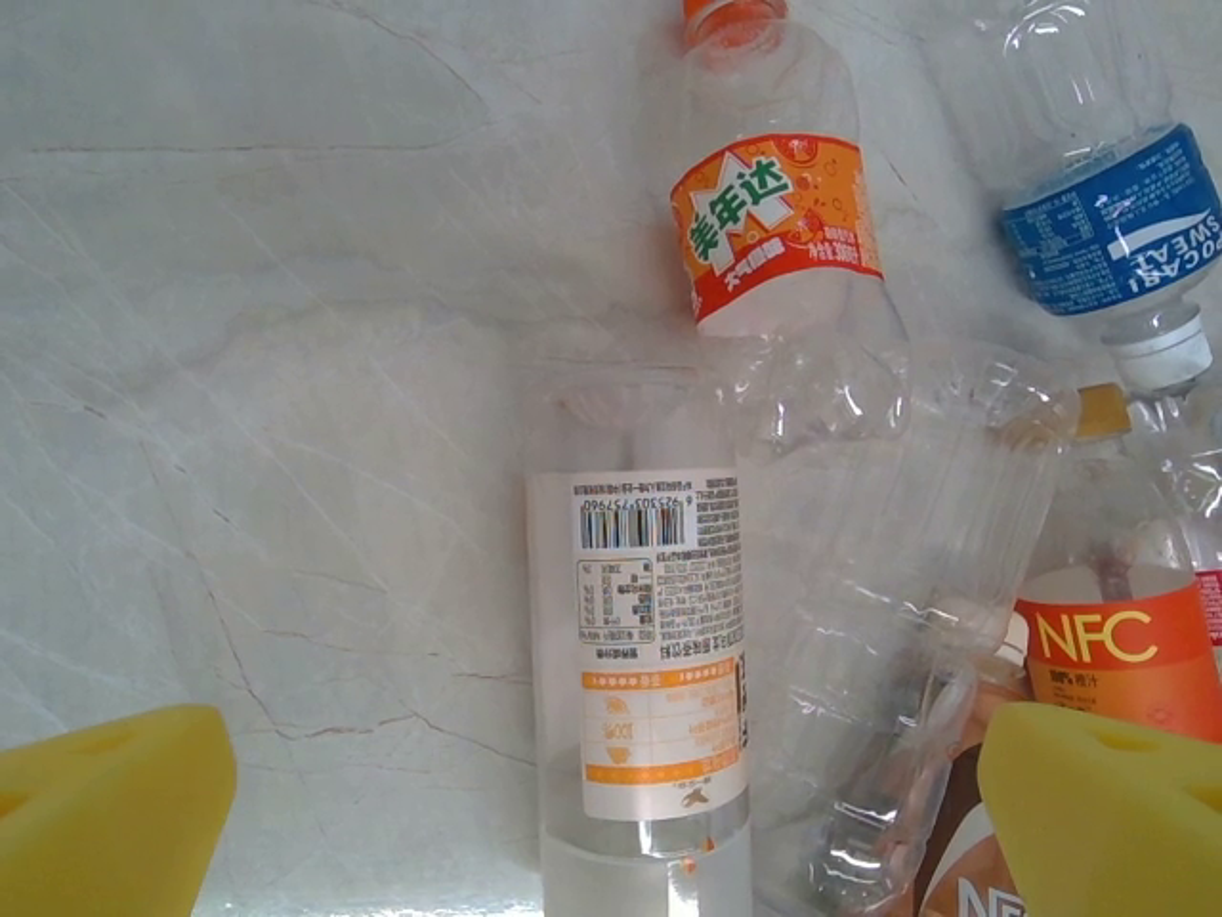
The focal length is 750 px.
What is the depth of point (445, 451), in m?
0.218
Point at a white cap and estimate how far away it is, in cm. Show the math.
Pixel: (1165, 362)
Edge pixels: (1152, 329), (1173, 387)
Size in the image = √((1173 - 1152)² + (387 - 329)²) = 62 px
Physical size ≈ 2.4 cm
Depth = focal length · physical size / size in the image = 750 · 2.4 / 62 = 29.0 cm
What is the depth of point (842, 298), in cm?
20.1
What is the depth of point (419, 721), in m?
0.213
